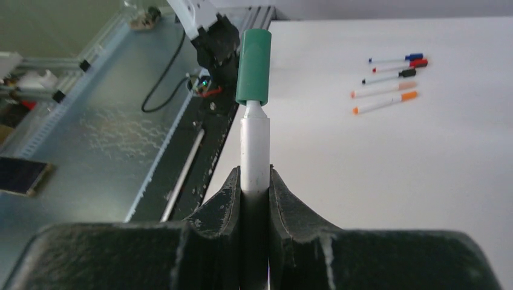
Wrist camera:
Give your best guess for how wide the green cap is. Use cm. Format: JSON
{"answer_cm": 1.2}
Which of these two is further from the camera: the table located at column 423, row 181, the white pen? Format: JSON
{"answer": "table"}
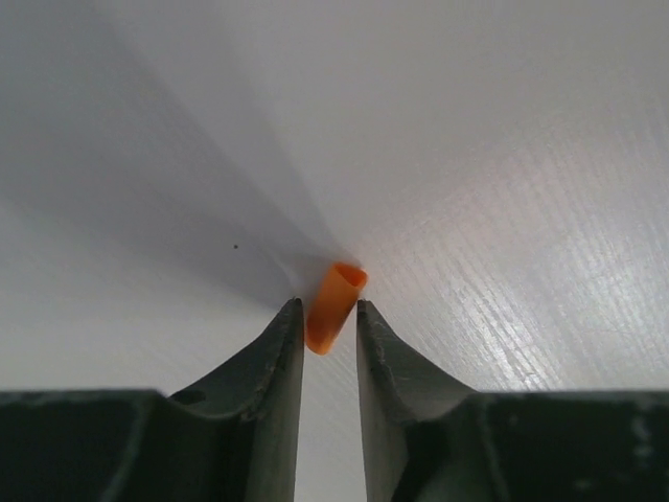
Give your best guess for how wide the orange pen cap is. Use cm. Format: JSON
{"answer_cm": 1.3}
